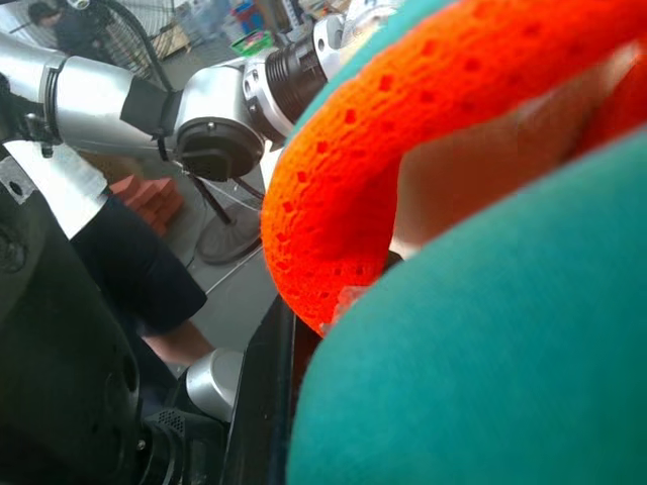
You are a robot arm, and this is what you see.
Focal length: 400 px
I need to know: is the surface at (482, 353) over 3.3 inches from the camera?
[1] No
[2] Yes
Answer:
[1]
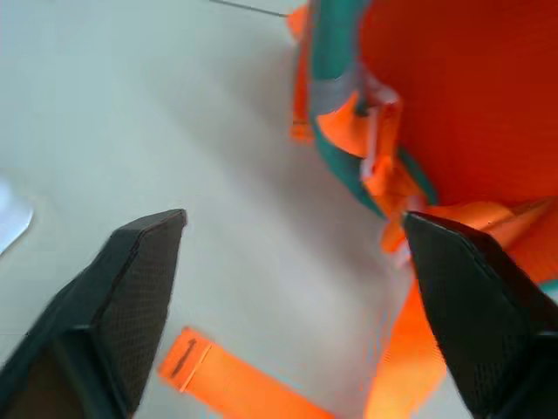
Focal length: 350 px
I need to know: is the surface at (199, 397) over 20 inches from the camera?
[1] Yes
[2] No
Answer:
[2]
